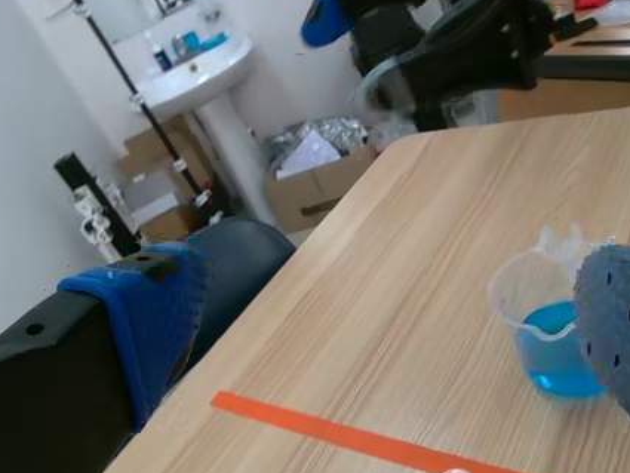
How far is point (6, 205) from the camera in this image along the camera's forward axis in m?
1.650

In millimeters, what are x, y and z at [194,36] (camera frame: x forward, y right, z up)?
(2532, -504, 840)

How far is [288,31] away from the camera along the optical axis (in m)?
2.423

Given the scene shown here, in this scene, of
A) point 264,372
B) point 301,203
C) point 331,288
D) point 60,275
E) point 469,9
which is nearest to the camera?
point 469,9

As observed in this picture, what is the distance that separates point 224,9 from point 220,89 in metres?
0.392

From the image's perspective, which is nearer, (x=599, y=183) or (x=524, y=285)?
(x=524, y=285)

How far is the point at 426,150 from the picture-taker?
2.831 ft

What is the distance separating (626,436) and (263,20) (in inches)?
90.23

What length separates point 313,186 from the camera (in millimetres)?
2409

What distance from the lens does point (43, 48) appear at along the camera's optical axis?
7.640ft

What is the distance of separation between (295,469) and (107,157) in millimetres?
2221

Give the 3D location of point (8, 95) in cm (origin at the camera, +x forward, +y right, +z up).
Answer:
(191.8, -97.8, 44.7)

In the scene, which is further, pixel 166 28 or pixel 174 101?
pixel 166 28

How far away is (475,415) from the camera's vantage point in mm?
435

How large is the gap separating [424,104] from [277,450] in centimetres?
33.3

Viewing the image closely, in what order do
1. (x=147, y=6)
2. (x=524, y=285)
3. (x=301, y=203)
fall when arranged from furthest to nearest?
(x=147, y=6), (x=301, y=203), (x=524, y=285)

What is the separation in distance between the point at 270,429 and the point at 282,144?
2.172 meters

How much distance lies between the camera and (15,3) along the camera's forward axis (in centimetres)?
225.2

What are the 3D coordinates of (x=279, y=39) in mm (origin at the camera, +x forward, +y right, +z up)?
(2434, -143, 799)

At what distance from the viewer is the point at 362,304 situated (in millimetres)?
615

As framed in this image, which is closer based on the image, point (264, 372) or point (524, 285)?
point (524, 285)

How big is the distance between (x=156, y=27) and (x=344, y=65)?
0.792m

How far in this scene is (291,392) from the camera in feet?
1.791
